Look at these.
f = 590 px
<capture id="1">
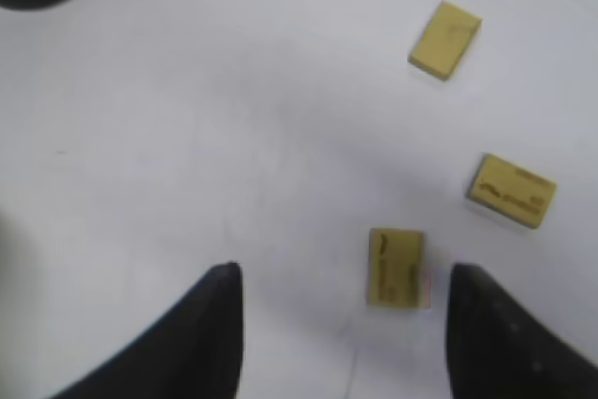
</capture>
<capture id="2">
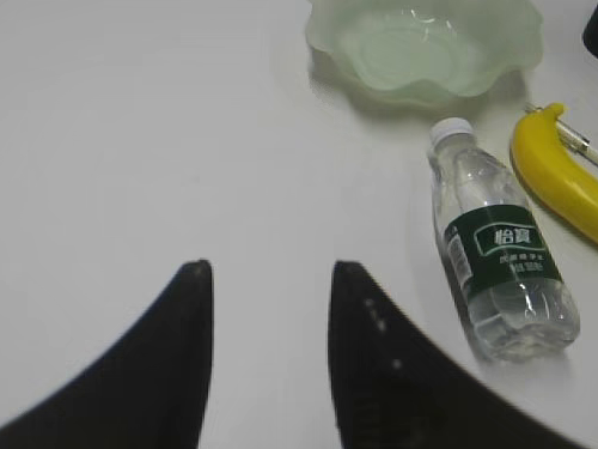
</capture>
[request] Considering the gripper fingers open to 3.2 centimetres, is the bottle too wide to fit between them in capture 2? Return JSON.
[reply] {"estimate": true}
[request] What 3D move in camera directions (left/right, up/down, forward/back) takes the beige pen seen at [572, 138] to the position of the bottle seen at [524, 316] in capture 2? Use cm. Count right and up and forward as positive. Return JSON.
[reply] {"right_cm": -11.0, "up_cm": -10.0, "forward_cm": -15.8}
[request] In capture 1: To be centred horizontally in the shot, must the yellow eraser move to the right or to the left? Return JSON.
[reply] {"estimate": "left"}
